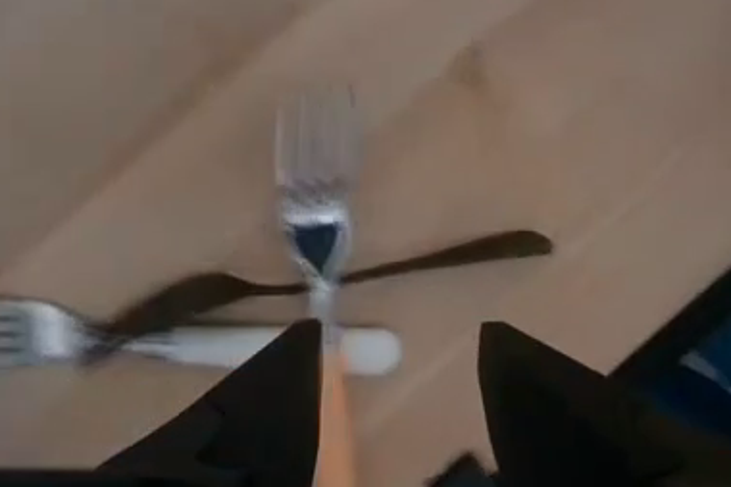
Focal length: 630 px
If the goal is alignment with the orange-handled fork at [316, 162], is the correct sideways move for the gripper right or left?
left
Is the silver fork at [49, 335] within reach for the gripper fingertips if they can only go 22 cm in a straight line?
yep
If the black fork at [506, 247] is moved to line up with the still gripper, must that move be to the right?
nope
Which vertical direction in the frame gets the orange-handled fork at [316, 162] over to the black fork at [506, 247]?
down
